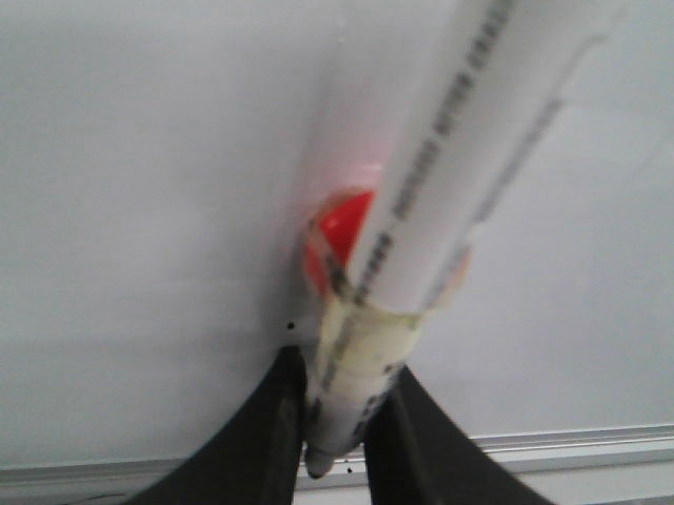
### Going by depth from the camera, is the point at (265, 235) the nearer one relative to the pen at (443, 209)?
No.

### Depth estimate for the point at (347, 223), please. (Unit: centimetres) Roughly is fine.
9 centimetres.

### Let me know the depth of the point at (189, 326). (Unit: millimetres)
115 millimetres.

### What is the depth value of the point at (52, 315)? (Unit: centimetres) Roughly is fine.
11 centimetres.

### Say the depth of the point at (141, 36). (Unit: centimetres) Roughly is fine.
7 centimetres.

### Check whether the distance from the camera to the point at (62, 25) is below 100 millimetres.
Yes.

